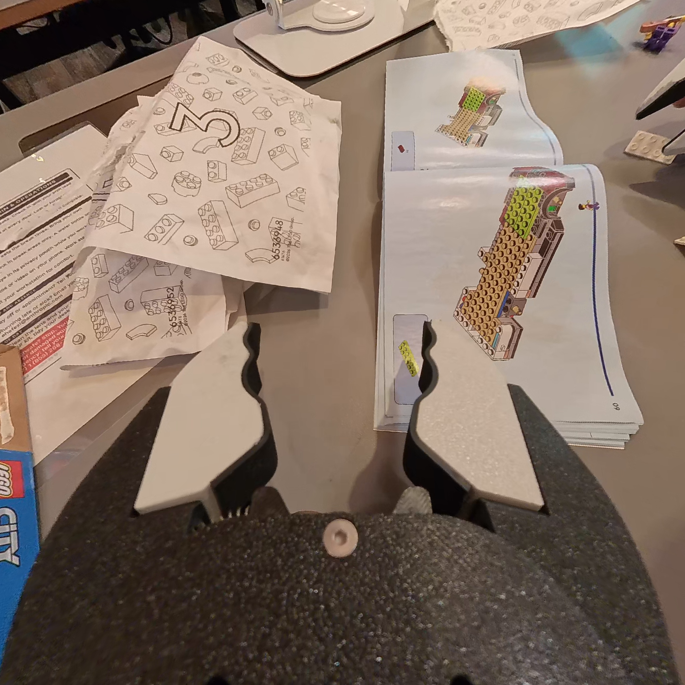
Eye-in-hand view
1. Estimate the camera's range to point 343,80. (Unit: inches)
About 11.7 in
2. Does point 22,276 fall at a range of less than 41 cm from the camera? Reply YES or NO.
YES
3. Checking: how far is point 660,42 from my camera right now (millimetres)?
About 273 mm
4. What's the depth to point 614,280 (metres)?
About 0.184 m
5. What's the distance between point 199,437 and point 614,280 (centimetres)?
About 24.6 cm
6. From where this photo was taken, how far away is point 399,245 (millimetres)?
About 179 mm
